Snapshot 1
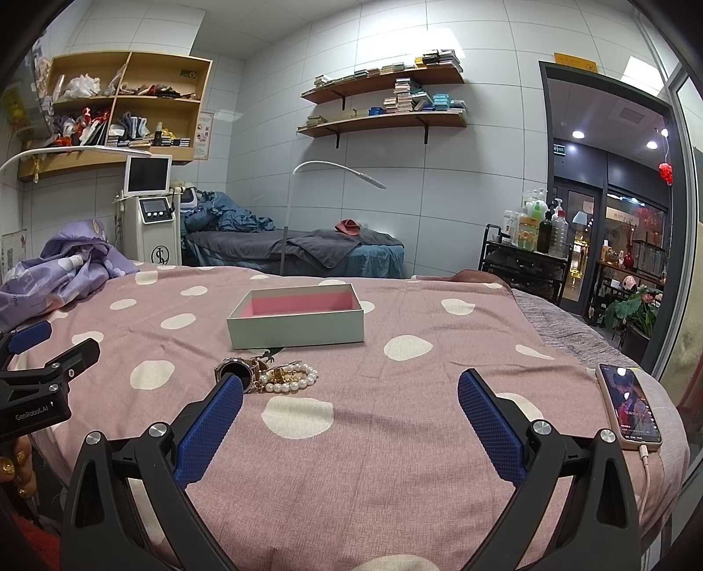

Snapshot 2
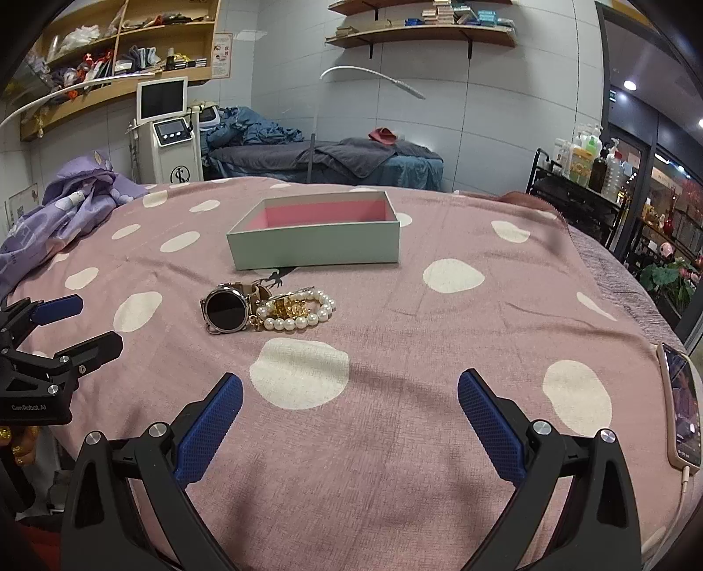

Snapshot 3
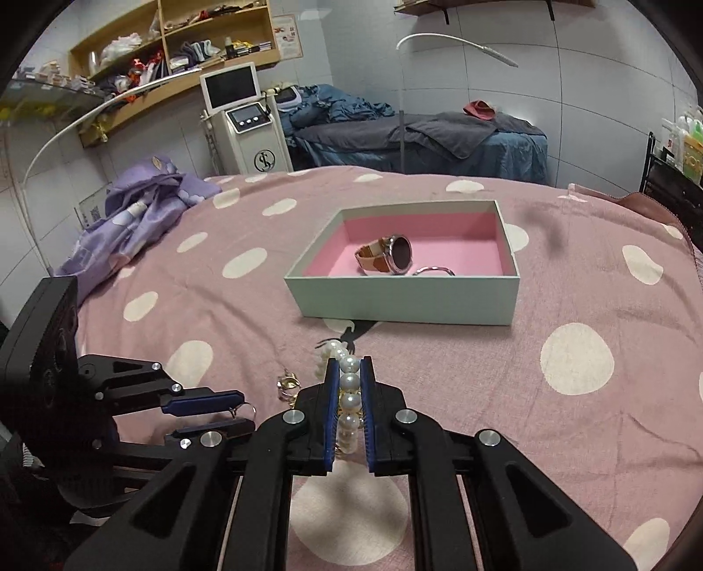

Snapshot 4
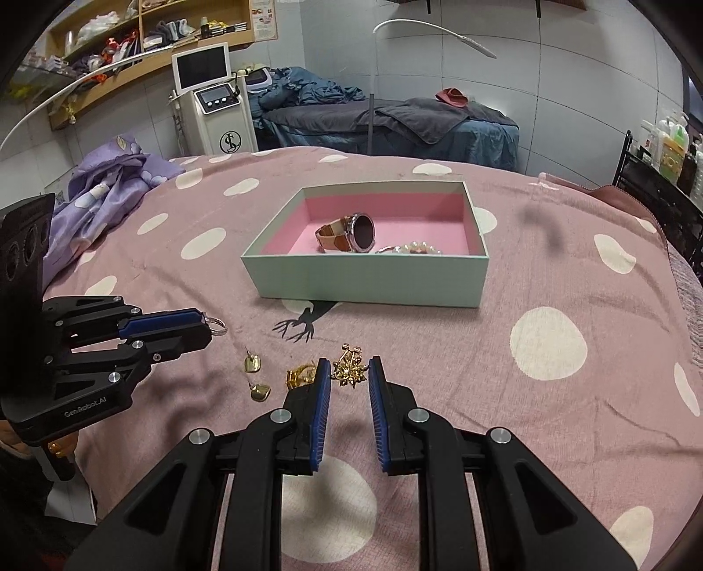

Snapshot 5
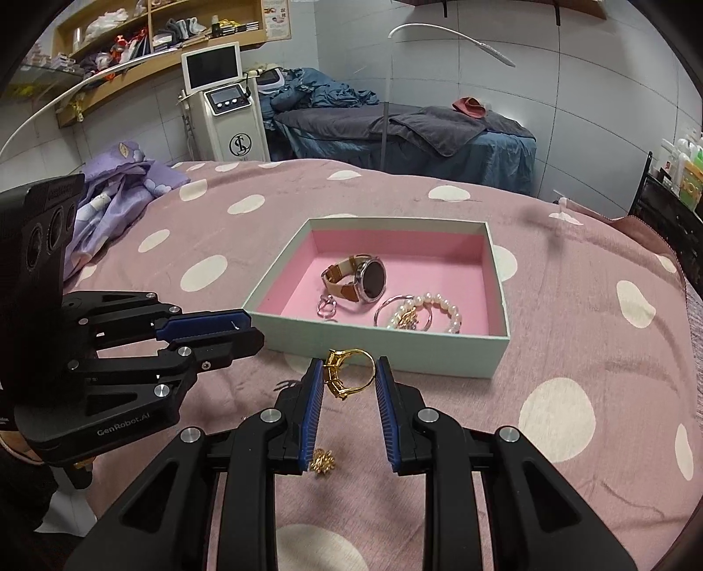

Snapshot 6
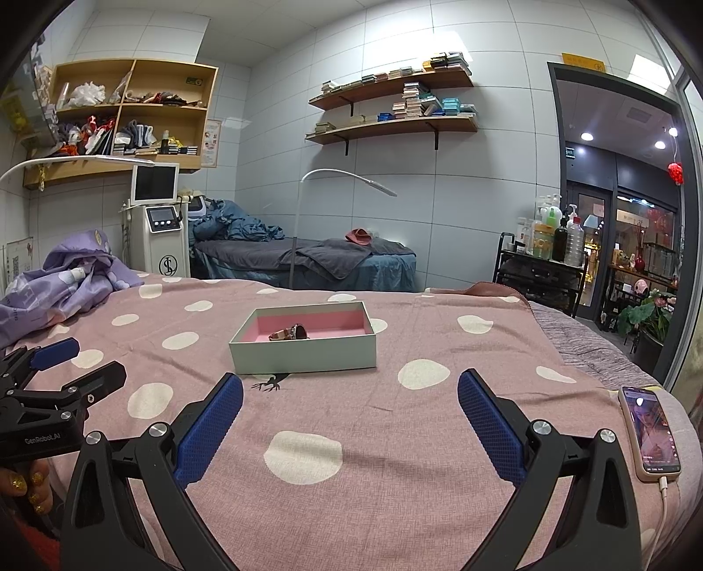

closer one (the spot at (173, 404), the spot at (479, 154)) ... the spot at (173, 404)
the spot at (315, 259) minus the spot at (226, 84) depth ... -109 centimetres
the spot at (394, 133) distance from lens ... 148 centimetres
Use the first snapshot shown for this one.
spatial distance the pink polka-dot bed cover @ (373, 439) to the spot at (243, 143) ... 312 centimetres
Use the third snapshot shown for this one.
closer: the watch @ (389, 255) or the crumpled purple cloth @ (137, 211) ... the watch
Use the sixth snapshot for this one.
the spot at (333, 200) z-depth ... 192 centimetres
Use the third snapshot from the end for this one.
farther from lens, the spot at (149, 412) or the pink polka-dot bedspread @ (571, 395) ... the spot at (149, 412)
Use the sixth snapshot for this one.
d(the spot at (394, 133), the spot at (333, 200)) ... 69 centimetres
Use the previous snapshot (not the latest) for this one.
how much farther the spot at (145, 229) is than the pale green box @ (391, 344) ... 26 centimetres
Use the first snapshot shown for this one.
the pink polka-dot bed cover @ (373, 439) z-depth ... 20 centimetres
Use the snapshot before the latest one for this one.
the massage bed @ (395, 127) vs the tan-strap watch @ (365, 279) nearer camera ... the tan-strap watch
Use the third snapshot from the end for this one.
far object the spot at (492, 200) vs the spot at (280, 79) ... the spot at (280, 79)
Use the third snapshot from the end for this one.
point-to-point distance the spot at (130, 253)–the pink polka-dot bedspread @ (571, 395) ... 57 centimetres
